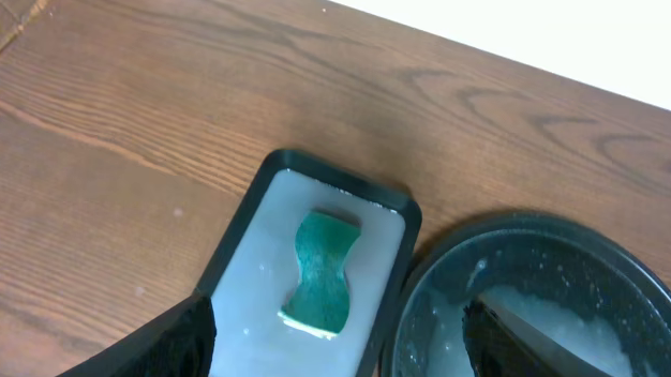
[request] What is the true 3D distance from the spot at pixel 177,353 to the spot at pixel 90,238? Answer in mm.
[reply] Approximately 378 mm.
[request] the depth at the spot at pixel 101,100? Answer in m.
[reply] Approximately 0.450 m.
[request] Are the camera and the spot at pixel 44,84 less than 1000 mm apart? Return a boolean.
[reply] True
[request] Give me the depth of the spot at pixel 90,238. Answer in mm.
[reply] Approximately 385 mm.
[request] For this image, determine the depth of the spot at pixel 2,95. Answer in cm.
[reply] Approximately 44.1 cm.
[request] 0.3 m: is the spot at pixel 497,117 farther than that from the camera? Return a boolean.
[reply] True
